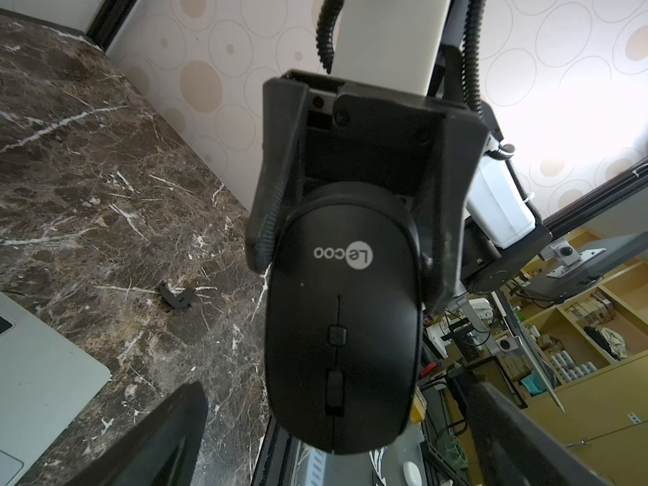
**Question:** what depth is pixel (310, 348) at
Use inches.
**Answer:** It's roughly 3.9 in from the lens.

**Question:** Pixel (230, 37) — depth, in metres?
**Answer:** The depth is 0.626 m.

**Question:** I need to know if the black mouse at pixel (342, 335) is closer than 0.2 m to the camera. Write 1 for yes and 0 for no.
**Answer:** 1

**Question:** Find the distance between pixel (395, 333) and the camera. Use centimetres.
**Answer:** 9.4 cm from the camera.

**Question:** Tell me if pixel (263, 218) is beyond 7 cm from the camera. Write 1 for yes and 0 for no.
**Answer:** 1

